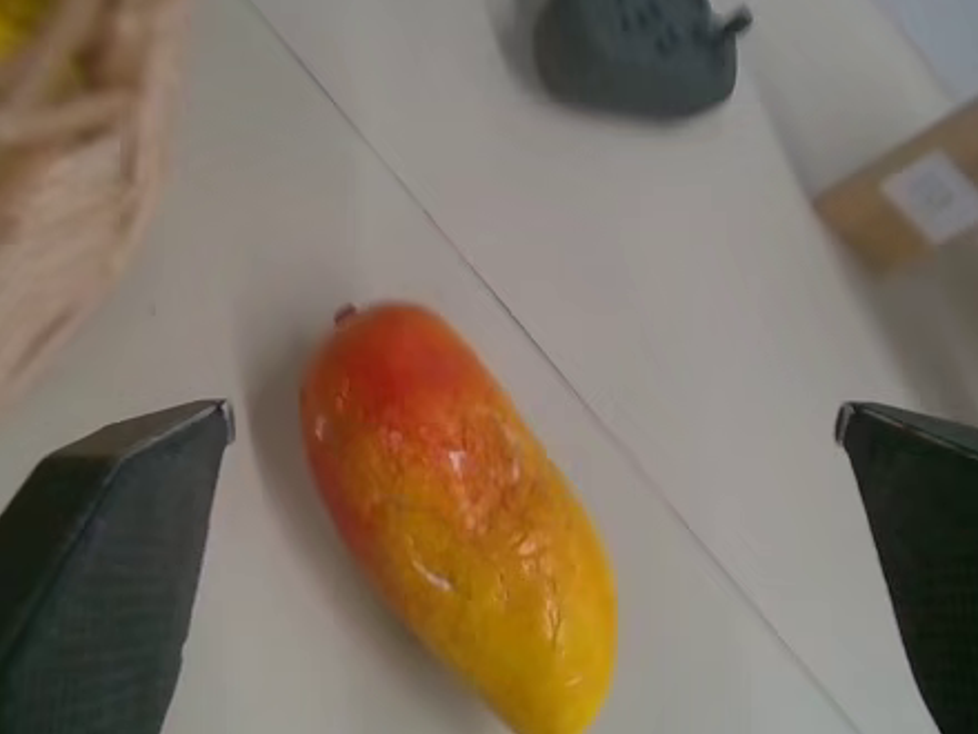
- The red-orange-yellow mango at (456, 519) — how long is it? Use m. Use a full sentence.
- Based on the photo, the length of the red-orange-yellow mango at (456, 519) is estimated at 0.113 m.
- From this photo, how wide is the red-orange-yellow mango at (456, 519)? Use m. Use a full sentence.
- The red-orange-yellow mango at (456, 519) is approximately 0.054 m in width.
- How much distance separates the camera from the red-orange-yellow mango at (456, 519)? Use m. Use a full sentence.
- From the viewpoint of this photo, the red-orange-yellow mango at (456, 519) is 0.204 m away.
